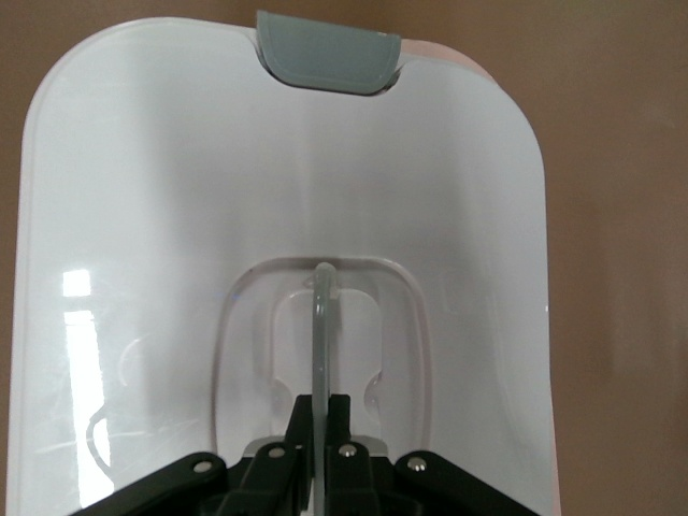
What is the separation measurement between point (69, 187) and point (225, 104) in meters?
0.07

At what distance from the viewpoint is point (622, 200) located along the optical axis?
0.43m

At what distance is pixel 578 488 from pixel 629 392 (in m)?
0.11

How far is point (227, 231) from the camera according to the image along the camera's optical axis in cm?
19.5

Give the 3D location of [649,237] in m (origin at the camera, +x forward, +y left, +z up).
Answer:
(0.440, -0.323, 0.027)

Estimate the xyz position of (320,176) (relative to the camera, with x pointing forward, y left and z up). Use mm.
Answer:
(204, 13, 42)

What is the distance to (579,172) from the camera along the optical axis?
417 millimetres

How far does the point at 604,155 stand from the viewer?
1.401 ft

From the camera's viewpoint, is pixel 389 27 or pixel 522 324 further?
pixel 389 27

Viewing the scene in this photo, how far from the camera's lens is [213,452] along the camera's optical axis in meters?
0.19

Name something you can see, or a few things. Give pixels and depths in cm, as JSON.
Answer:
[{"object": "lid", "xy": [162, 215], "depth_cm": 18.6}]

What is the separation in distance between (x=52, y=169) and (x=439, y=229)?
175mm

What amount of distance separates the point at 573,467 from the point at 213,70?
0.45 metres

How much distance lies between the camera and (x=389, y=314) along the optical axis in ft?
0.71

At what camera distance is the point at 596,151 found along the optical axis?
42.4 cm

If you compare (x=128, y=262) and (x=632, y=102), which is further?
(x=632, y=102)

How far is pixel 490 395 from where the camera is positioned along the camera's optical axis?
0.22m

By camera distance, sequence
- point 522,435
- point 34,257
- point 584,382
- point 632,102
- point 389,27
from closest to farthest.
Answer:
point 34,257 → point 522,435 → point 389,27 → point 584,382 → point 632,102
